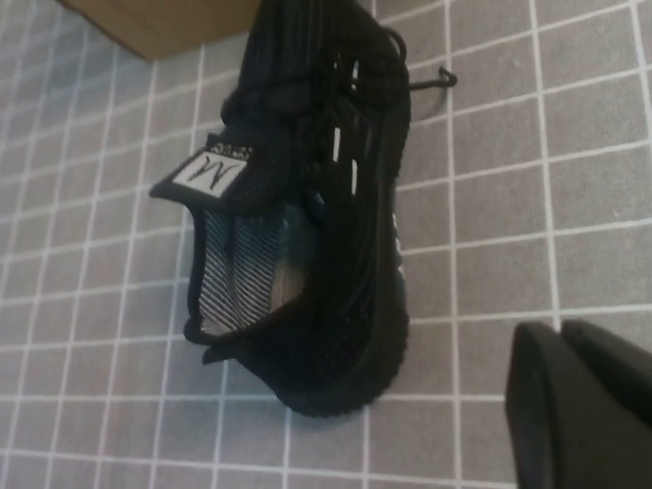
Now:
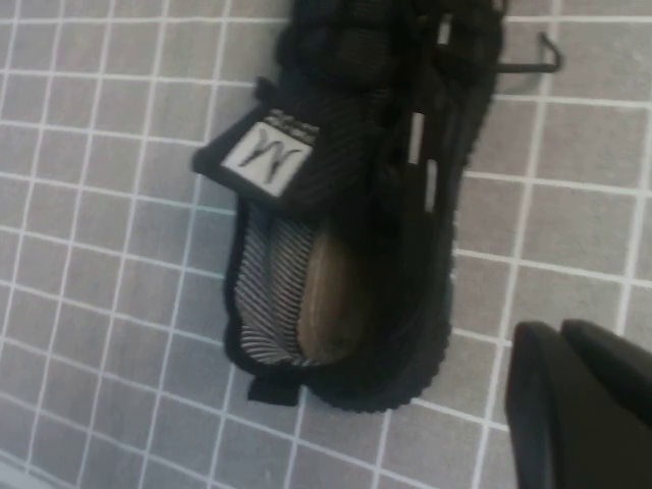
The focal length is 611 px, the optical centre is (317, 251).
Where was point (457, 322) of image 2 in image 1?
[414, 313]
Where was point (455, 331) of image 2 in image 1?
[413, 321]
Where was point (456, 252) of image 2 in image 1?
[402, 251]
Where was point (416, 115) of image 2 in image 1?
[335, 129]
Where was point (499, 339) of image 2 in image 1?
[453, 317]
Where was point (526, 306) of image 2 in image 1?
[469, 281]
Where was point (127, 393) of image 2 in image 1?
[123, 472]
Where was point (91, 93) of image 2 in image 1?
[88, 214]
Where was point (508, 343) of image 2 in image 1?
[461, 319]
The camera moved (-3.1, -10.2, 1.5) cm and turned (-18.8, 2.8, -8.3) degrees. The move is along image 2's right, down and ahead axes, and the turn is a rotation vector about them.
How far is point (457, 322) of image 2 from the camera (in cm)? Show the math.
In image 1: (414, 313)
Lens distortion: small
With the camera's turn undone = (414, 313) rotated by (18.8, -2.8, 8.3) degrees = (390, 122)
Shift in y = 122 - 322 = -200 px
Pixels from centre = 122 - 251 = -129 px
Depth = (focal length * move down - pixels from centre * move ahead) / shift = (611 * (-10.2) - (-129) * 1.5) / (-200) = (-6232.2 - (-193.5)) / (-200) = -6038.7 / (-200) = 30.2 cm
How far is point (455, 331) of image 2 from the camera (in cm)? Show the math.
In image 1: (413, 321)
Lens distortion: small
With the camera's turn undone = (413, 321) rotated by (18.8, -2.8, 8.3) degrees = (387, 130)
Shift in y = 130 - 331 = -201 px
Pixels from centre = 130 - 251 = -121 px
Depth = (focal length * move down - pixels from centre * move ahead) / shift = (611 * (-10.2) - (-121) * 1.5) / (-201) = (-6232.2 - (-181.5)) / (-201) = -6050.7 / (-201) = 30.1 cm
